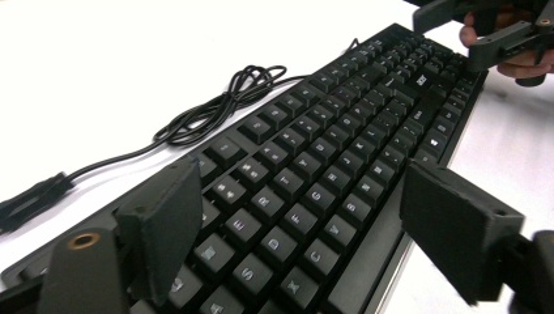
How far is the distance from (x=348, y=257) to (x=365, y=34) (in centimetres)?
30.0

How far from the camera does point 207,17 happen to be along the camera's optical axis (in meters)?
0.32

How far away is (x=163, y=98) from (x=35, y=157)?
0.291 ft

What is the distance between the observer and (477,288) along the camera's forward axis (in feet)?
0.22

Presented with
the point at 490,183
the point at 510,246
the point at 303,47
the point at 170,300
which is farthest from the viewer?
the point at 303,47

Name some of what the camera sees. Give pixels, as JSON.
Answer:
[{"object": "brass-coloured ring", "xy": [84, 238]}]

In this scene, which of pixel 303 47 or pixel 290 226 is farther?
pixel 303 47

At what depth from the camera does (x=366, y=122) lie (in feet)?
0.71

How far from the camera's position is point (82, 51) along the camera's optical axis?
0.24 meters

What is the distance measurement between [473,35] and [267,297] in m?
0.30

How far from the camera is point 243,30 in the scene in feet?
1.02

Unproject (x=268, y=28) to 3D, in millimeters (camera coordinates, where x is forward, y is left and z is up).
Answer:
(323, 10, 147)

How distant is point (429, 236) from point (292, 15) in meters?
0.34

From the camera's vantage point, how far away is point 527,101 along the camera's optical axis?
1.030 ft

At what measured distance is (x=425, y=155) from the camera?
0.662 ft

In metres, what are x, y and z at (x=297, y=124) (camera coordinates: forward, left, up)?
(0.194, -0.014, 0.022)

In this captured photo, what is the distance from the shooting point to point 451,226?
74mm

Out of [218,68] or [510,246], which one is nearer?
[510,246]
